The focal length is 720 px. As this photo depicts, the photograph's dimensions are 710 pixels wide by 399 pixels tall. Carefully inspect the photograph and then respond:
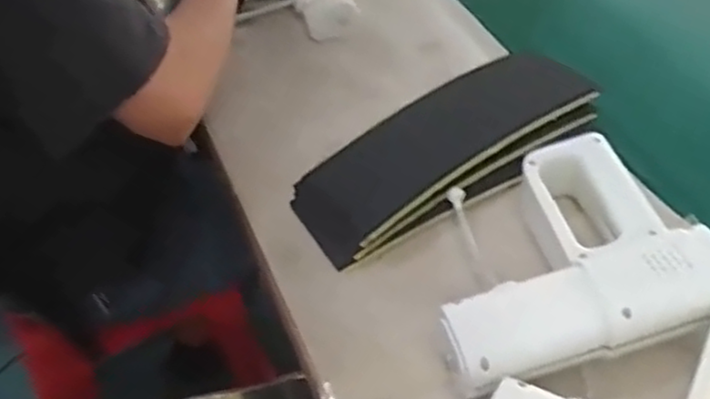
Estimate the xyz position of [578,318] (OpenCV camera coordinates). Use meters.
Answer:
(0.152, 0.081, 0.493)

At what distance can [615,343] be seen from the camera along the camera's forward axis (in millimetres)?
498

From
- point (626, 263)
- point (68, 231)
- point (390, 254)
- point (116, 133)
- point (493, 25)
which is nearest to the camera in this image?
point (626, 263)

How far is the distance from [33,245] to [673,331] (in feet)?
2.257

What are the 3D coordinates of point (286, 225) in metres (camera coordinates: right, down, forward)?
(-0.062, 0.023, 0.652)

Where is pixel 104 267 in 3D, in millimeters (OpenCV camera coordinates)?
(-317, 86, 912)

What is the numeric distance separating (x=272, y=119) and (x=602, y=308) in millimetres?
404

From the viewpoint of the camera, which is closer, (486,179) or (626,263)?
(626,263)

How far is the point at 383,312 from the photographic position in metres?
0.604

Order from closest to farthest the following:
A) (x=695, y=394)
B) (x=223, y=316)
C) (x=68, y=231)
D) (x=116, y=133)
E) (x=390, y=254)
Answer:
(x=695, y=394)
(x=390, y=254)
(x=116, y=133)
(x=68, y=231)
(x=223, y=316)

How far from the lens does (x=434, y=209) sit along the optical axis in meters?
0.636

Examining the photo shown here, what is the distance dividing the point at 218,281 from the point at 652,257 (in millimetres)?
592

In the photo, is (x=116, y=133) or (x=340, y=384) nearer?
(x=340, y=384)

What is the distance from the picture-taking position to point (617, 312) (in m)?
0.494

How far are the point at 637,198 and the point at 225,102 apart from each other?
403 mm

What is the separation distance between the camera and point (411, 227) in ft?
2.069

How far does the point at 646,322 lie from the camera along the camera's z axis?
500mm

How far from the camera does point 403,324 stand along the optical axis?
0.603m

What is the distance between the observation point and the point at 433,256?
630mm

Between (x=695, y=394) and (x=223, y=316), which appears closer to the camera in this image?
(x=695, y=394)

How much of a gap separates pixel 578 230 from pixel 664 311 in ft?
0.493

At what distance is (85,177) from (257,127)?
21.4 centimetres

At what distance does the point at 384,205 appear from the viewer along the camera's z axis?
0.638 metres
